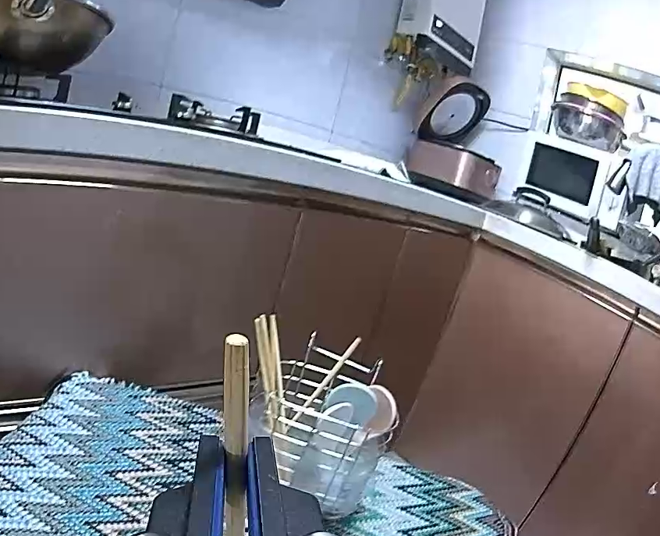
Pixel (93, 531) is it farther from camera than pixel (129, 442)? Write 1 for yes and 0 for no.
0

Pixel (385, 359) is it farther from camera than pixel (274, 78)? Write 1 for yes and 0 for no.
0

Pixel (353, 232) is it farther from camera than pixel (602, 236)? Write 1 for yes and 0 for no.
0

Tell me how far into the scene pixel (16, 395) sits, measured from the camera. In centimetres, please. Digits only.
51.4

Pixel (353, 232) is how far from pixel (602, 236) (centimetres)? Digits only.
102.3

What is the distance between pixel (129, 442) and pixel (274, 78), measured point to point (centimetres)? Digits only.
109.2

